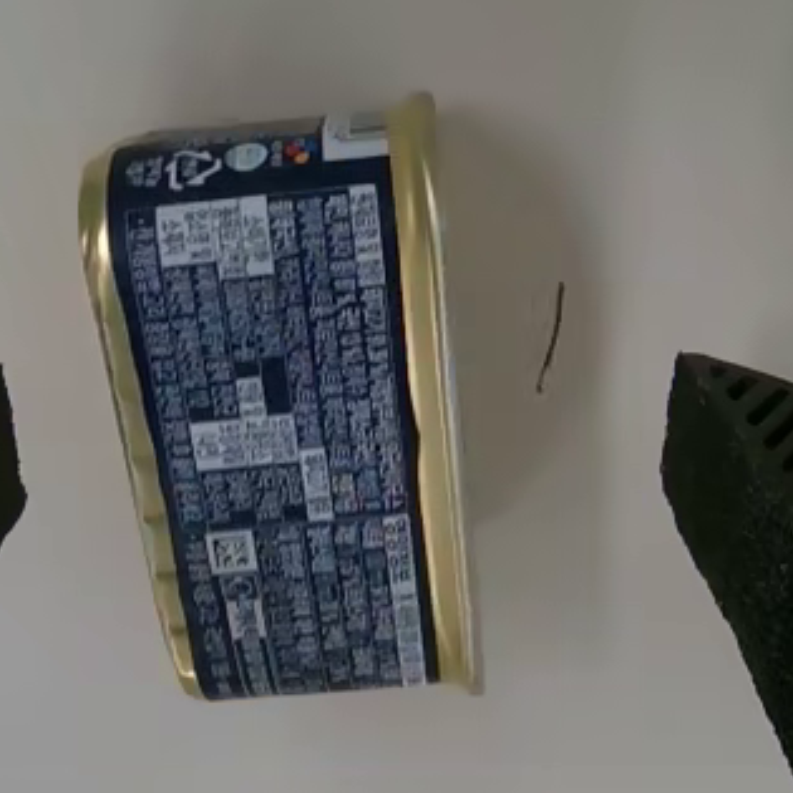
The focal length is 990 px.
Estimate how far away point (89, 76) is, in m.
0.170
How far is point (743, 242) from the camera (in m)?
0.193
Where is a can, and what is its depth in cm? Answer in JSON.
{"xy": [263, 263], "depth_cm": 13.2}
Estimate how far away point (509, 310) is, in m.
0.193
